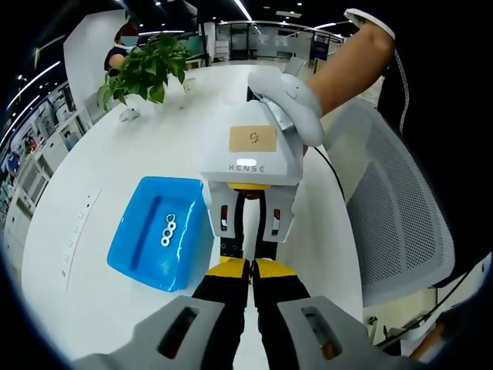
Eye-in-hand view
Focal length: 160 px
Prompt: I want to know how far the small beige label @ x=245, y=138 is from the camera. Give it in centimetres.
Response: 8.7

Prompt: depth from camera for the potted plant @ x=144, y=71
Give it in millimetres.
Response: 342

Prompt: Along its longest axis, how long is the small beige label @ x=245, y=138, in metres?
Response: 0.026

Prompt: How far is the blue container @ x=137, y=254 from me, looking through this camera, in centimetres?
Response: 20.3

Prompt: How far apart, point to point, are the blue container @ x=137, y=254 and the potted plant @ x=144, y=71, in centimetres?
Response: 52.5

